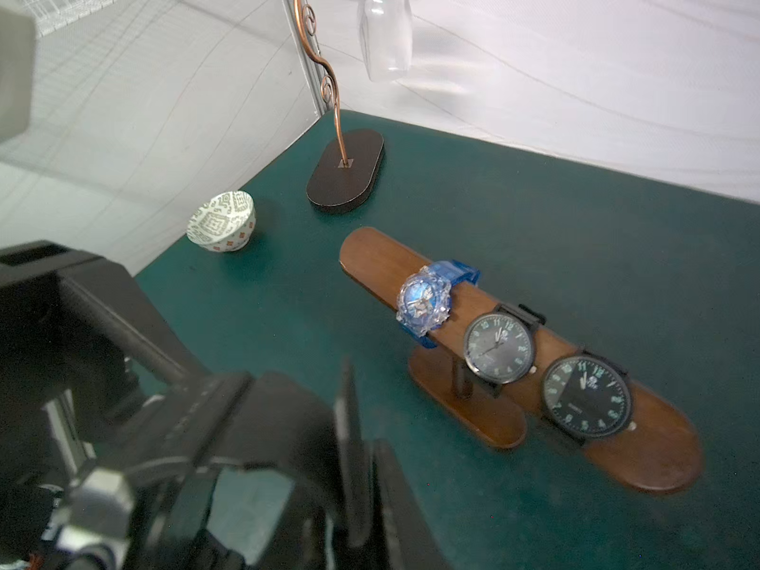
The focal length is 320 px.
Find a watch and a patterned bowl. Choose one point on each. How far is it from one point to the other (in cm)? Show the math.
Watch: at (424, 298), depth ≈ 21.5 cm
Patterned bowl: at (221, 224), depth ≈ 56.4 cm
Difference in the image plane ≈ 28.8 cm
Depth difference = 56.4 - 21.5 = 34.9 cm
Distance = √(difference in the image plane² + depth difference²) = √(28.8² + 34.9²) = 45.2 cm
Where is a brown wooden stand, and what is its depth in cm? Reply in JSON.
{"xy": [652, 458], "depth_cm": 15.5}
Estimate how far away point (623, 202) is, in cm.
42.9
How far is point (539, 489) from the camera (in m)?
0.277
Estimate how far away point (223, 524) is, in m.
0.320
